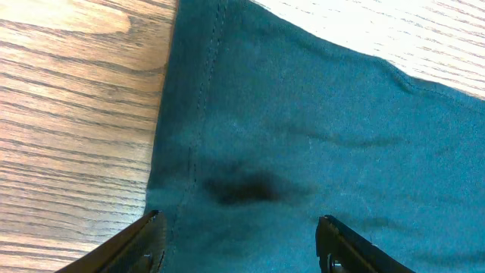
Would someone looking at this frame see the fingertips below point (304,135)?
yes
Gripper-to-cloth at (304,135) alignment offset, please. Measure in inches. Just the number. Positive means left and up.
[-1.4, 0.5]
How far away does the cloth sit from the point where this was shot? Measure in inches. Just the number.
5.5
